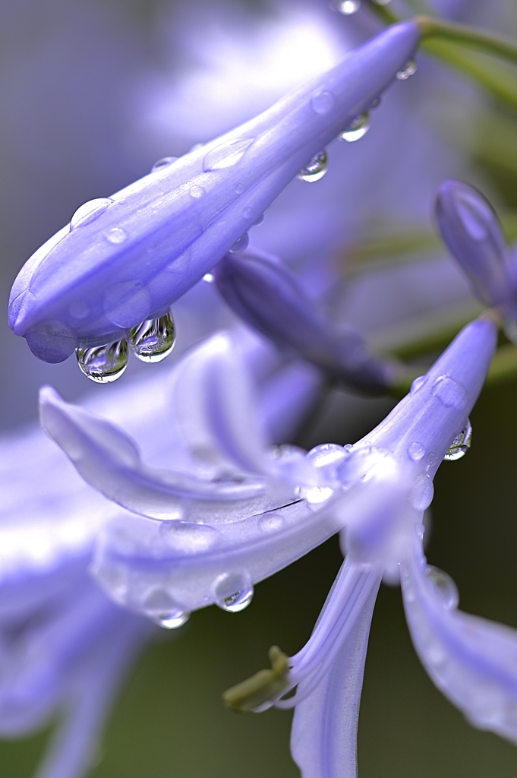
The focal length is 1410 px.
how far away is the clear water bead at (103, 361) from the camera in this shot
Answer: The clear water bead at (103, 361) sits 103 mm from the camera.
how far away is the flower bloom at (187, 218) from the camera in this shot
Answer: The flower bloom at (187, 218) sits 103 mm from the camera.
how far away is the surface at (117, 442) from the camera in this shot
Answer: The surface at (117, 442) sits 106 mm from the camera.
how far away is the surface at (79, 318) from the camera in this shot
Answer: The surface at (79, 318) sits 98 mm from the camera.
